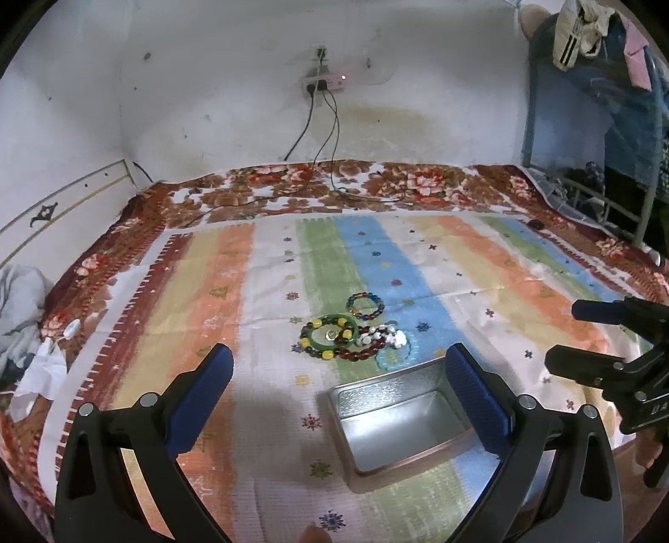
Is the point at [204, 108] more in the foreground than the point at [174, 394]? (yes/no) No
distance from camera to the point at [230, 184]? 96.8 centimetres
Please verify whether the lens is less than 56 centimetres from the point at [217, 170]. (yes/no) No
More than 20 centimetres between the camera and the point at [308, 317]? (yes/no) Yes
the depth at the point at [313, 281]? 48.5 centimetres
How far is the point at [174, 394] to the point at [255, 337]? 30.2 centimetres
